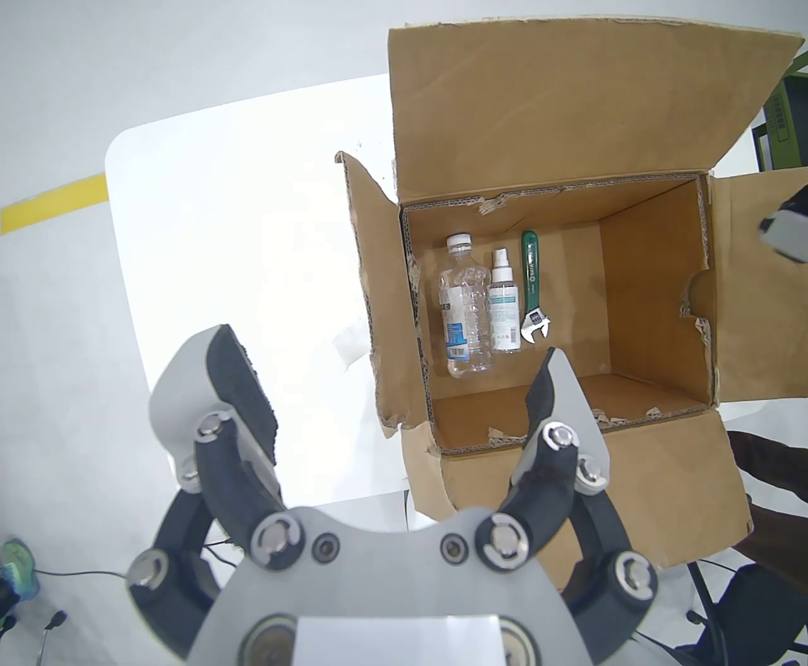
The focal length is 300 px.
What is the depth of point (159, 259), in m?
0.416
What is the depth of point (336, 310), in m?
0.429
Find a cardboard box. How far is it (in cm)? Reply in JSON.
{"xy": [588, 132], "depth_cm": 22.0}
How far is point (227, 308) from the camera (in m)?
0.424
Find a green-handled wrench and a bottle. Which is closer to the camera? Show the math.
Green-handled wrench: at (534, 318), depth ≈ 43.1 cm
Bottle: at (464, 283), depth ≈ 38.4 cm
Comparison: 38.4 < 43.1
Closer to the camera: bottle
